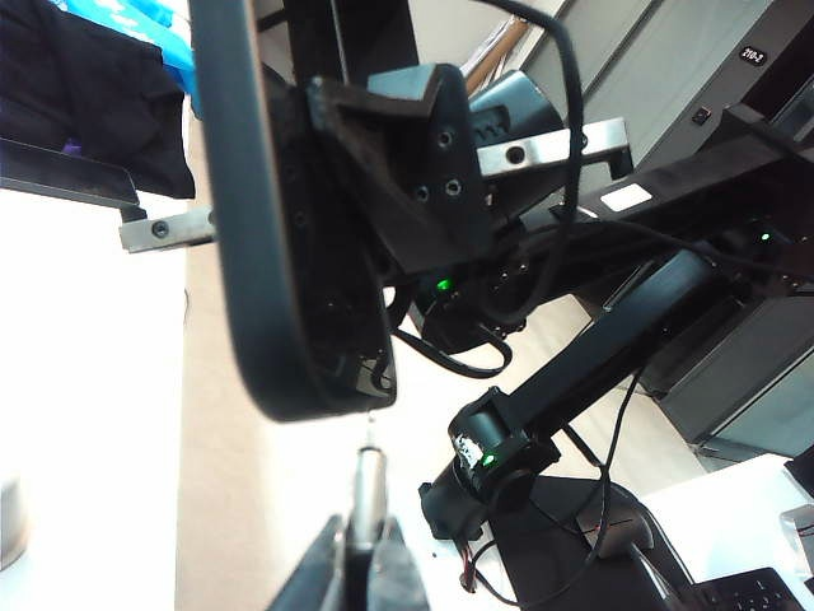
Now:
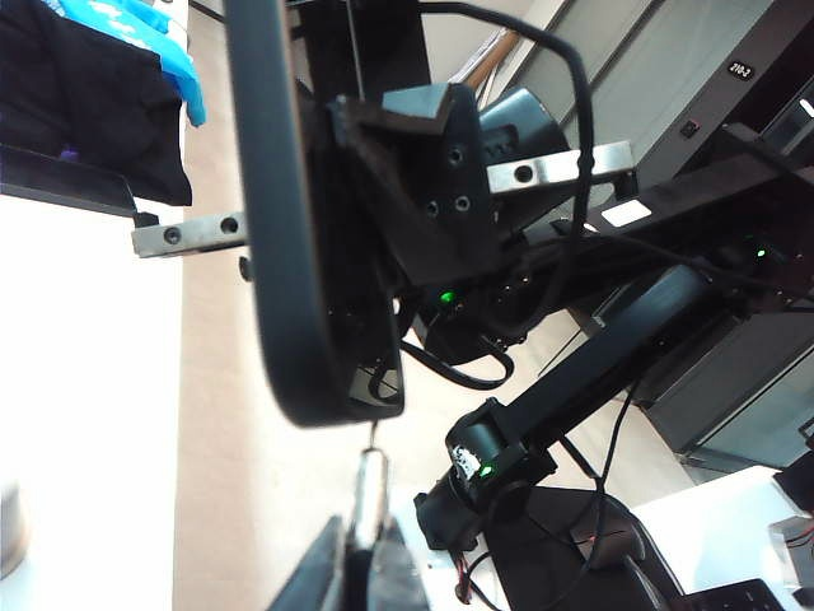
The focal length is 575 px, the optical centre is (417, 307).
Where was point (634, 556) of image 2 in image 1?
[641, 546]
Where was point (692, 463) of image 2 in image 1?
[706, 453]
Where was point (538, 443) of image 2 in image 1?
[541, 431]
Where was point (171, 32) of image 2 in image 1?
[174, 25]
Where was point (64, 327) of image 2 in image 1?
[66, 320]
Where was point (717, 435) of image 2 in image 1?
[732, 425]
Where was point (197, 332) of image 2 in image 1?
[207, 326]
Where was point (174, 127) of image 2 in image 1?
[177, 120]
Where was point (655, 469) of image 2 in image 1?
[667, 459]
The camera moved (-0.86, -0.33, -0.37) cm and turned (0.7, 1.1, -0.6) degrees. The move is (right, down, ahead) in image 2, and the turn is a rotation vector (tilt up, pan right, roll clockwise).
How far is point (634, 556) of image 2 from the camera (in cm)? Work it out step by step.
In image 1: (641, 546)
Lens distortion: small
With the camera's turn undone = (641, 546) rotated by (-0.7, -1.1, 0.6) degrees = (627, 555)
Shift in x = 627 - 634 = -7 px, too small to triangulate
Depth ≈ 65.8 cm
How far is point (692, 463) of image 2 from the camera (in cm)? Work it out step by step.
In image 1: (706, 453)
Lens distortion: small
With the camera's turn undone = (706, 453) rotated by (-0.7, -1.1, 0.6) degrees = (692, 462)
Shift in y = 462 - 463 = -1 px, too small to triangulate
Depth ≈ 338.4 cm
